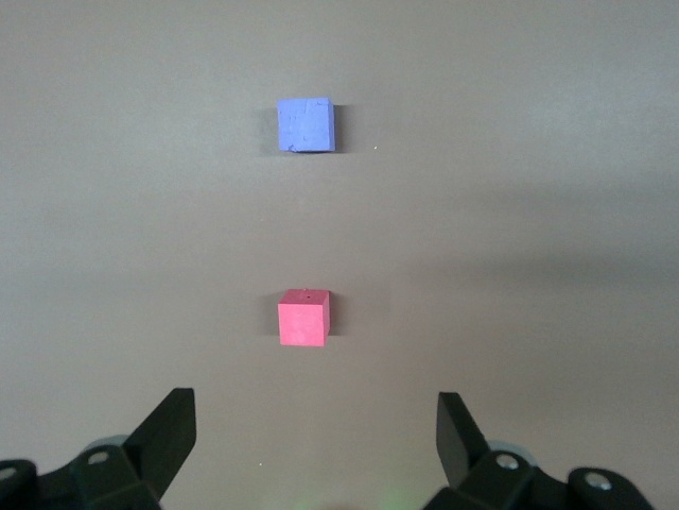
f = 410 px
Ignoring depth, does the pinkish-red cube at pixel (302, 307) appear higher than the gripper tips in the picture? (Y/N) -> Y.
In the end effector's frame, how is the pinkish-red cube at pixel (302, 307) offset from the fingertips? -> Left 1.7 in, then down 1.3 in, then forward 14.5 in.
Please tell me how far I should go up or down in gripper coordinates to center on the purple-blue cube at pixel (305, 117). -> Up 7.8 in.
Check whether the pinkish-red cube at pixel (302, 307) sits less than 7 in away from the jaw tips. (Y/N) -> N.
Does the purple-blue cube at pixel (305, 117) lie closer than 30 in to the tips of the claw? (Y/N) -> Y.
